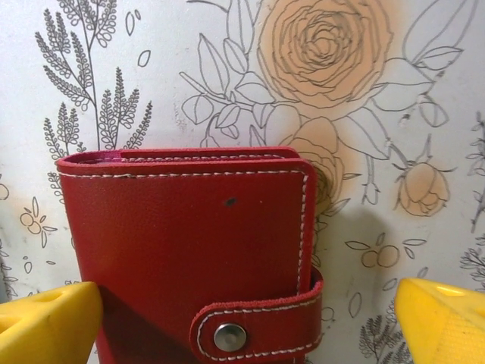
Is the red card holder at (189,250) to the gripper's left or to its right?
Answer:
left
